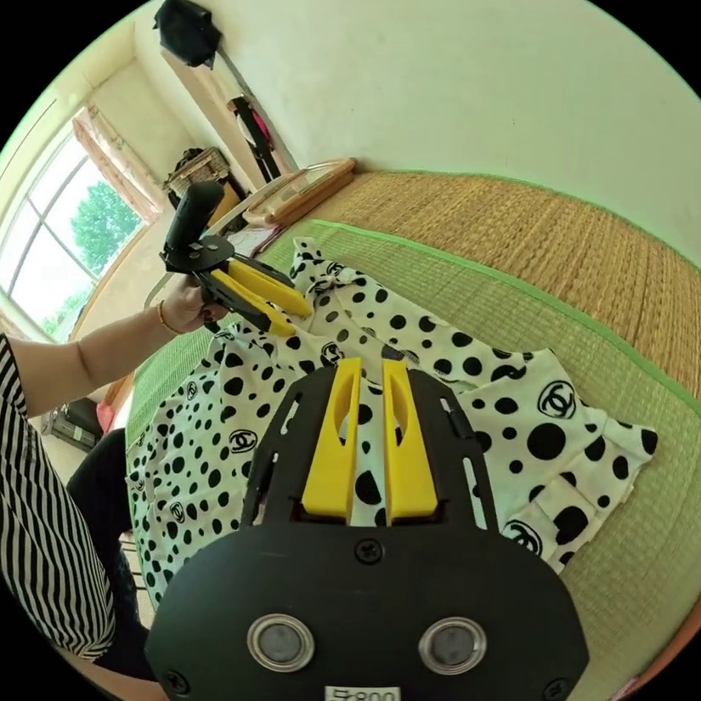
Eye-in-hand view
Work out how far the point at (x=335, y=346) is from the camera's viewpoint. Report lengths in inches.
13.7
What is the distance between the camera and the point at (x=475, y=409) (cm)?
21.8
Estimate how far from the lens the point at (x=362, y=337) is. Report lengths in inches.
13.5
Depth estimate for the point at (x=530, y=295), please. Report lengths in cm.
26.2
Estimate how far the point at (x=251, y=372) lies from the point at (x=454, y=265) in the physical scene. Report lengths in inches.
15.4
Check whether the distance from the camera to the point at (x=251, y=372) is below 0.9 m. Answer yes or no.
Yes
